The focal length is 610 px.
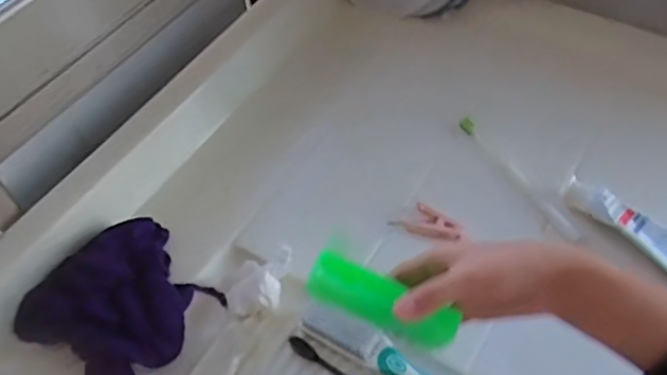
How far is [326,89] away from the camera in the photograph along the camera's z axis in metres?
0.836

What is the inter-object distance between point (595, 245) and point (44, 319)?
52.1cm

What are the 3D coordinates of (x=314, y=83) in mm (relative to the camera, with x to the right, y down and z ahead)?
(-25, -140, 825)

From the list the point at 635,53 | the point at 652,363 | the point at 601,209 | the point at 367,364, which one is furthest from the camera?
the point at 635,53

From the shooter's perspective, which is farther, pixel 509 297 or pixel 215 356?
pixel 215 356

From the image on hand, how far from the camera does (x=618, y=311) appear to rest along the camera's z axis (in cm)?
38.7

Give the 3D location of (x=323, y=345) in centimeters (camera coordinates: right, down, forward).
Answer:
(-0.9, 14.4, 55.8)

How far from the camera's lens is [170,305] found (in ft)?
1.909

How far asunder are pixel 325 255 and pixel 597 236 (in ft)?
1.030

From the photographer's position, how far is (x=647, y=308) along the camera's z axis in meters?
0.378

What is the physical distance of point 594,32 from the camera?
0.755 m

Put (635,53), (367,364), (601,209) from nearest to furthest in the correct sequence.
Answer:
1. (367,364)
2. (601,209)
3. (635,53)

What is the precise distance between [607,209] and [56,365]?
1.744 ft

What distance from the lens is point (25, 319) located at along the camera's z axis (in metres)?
0.573

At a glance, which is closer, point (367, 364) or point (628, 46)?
point (367, 364)

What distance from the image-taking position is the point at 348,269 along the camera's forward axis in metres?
0.408

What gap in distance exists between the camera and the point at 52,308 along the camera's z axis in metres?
0.555

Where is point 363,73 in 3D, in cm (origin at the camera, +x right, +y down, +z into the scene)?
(4.2, -15.8, 85.3)

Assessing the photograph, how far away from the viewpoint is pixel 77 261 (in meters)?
0.552

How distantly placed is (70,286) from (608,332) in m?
0.437

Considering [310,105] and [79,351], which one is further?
[310,105]

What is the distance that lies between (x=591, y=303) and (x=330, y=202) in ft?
1.553

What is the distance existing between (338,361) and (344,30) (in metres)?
0.467
